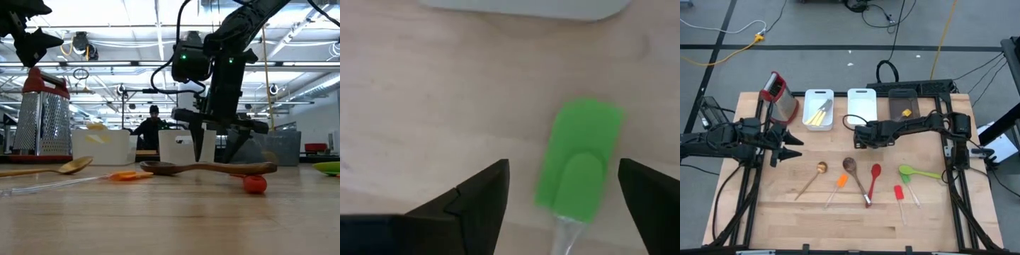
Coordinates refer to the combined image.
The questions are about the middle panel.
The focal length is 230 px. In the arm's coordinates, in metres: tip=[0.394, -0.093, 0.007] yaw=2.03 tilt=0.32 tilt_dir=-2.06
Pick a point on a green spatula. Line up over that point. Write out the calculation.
Green spatula: pixel (578, 164)
Where the gripper would land: (565, 161)
Error right in the image: about 0.007 m
Error up in the image: about -0.001 m
Image right, in the arm's axes = (cos(yaw), sin(yaw)) = (cos(2.03), sin(2.03)) = (-0.443, 0.896)
Image up, in the arm's axes = (-sin(yaw), cos(yaw)) = (-0.896, -0.443)
Move = error right * image right + error up * image up = 0.007 * (-0.443, 0.896) + (-0.001) * (-0.896, -0.443) = (-0.002, 0.007) m
Goal = tip + move = (0.394, -0.093) + (-0.002, 0.007) = (0.392, -0.086) m
Length of the move = sqrt((-0.002)^2 + 0.007^2) = 0.007 m
Lined up to begin with (within 0.02 m)? 0.007 < 0.02, so yes
